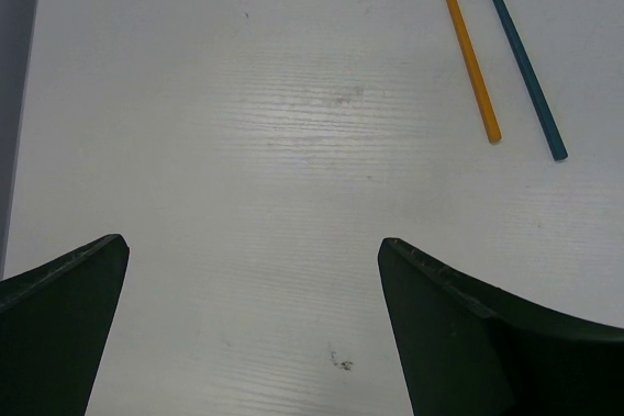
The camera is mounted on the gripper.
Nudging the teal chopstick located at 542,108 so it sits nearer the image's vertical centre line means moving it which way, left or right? left
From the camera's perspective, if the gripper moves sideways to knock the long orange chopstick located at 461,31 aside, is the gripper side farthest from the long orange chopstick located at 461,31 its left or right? left
